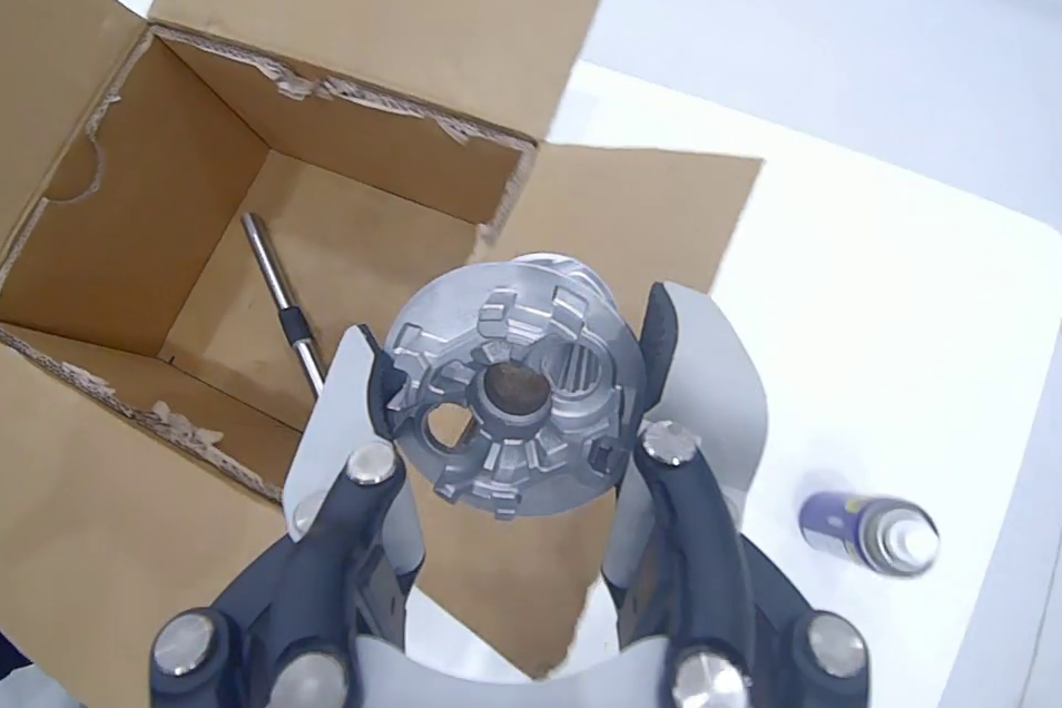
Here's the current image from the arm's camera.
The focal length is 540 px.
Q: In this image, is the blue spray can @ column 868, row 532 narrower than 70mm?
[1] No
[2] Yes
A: [2]
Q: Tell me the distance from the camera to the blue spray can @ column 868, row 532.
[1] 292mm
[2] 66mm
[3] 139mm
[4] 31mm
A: [1]
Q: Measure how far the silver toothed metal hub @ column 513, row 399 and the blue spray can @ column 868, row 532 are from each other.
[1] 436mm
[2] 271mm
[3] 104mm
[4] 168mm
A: [2]
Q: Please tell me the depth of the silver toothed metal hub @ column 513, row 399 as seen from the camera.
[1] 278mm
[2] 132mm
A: [2]
